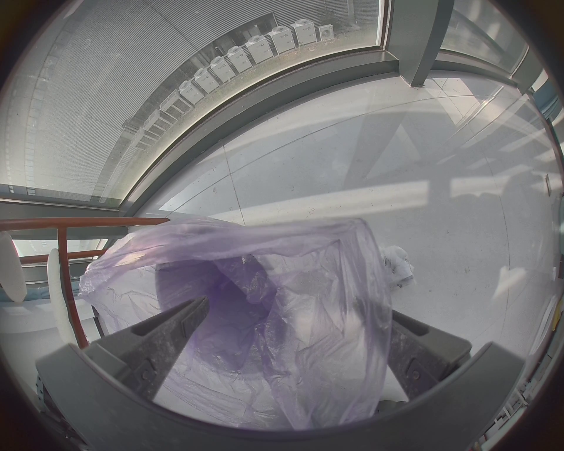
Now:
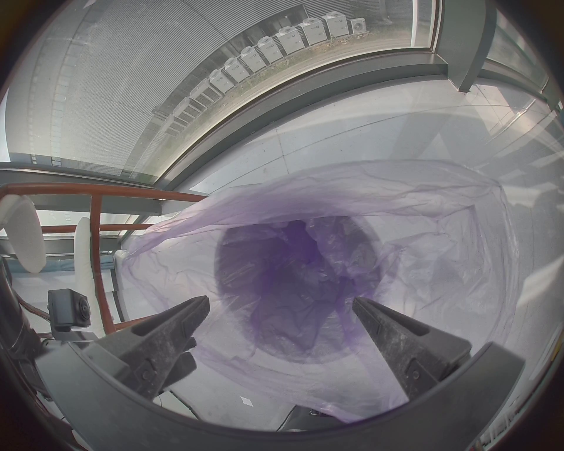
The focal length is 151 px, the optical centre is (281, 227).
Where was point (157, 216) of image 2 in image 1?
[124, 238]
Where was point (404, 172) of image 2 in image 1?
[348, 179]
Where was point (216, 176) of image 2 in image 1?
[173, 197]
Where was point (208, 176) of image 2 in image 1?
[166, 197]
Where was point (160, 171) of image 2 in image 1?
[123, 193]
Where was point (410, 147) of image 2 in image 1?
[354, 152]
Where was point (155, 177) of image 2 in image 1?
[119, 200]
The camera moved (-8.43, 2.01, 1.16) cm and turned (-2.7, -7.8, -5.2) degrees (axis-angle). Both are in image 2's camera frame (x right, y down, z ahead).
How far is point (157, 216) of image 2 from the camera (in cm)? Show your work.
Match in image 1: (124, 238)
Lens distortion: too large to triangulate
Depth ≈ 74.7 cm
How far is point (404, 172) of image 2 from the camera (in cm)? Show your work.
Match in image 1: (348, 179)
Lens distortion: too large to triangulate
Depth ≈ 29.4 cm
